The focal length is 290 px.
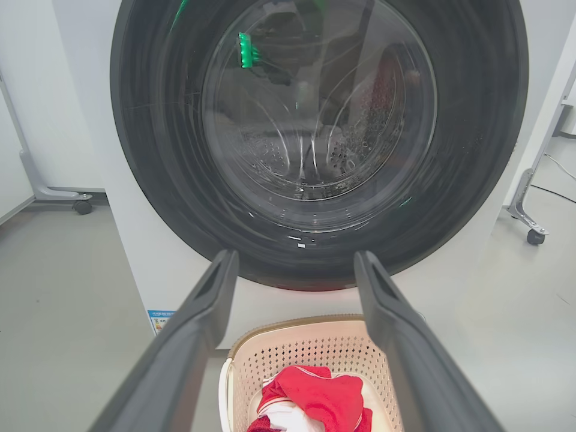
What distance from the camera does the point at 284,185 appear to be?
0.446 metres

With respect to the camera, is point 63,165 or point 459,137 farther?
point 63,165

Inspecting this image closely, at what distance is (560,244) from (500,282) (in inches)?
16.81

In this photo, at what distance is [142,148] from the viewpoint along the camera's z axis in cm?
35.1

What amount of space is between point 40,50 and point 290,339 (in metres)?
1.078

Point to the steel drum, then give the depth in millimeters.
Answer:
[306, 156], 426 millimeters

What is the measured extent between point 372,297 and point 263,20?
35.6cm

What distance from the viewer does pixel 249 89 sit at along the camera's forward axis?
379mm

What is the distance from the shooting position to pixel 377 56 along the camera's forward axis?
347 millimetres

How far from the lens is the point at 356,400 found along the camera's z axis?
0.430 m

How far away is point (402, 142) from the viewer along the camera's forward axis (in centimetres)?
40.3

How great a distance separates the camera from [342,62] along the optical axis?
1.167ft

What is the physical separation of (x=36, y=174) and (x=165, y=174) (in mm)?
1016

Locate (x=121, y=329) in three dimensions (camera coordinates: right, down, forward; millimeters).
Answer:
(-370, 255, 652)

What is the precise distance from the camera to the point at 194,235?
1.343 ft

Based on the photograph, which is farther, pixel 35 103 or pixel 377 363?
pixel 35 103

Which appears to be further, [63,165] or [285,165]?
[63,165]

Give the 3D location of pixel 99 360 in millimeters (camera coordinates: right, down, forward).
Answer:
(-379, 291, 582)
